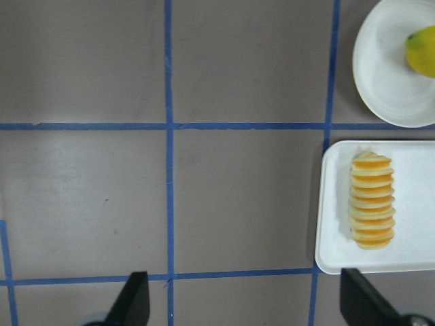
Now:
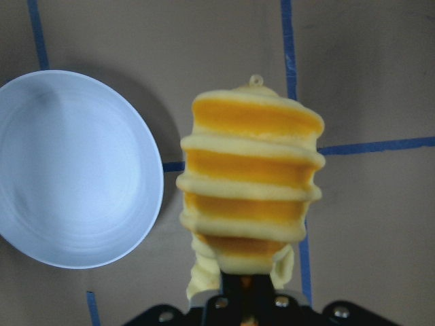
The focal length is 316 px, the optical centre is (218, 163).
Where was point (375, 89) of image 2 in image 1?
[223, 87]
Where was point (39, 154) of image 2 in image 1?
out of view
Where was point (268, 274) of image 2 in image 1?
on the gripper
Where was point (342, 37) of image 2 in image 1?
[203, 50]
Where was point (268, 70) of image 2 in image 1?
[152, 65]
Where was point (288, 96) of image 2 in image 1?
[165, 85]
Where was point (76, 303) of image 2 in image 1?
out of view
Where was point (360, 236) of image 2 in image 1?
[209, 187]
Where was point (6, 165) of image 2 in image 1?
out of view
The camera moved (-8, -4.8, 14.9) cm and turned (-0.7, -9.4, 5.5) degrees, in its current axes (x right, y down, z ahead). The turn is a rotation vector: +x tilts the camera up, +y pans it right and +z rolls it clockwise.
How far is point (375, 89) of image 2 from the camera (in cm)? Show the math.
Same point in image 1: (223, 87)
Lens distortion: small
Corrected for the turn = (223, 87) rotated by (0.7, 9.4, -5.5) degrees = (268, 79)
Disparity in x = 268 - 375 = -107 px
Pixels from centre = 268 - 218 = 50 px
Depth = (focal length * move right - pixels from centre * move ahead) / disparity = (316 * (-8) - 50 * 14.9) / (-107) = (-2528 - 745) / (-107) = -3273 / (-107) = 30.6 cm
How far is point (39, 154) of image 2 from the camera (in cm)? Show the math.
Same point in image 1: out of view, so can't triangulate
Depth by eye ~ 33.3 cm
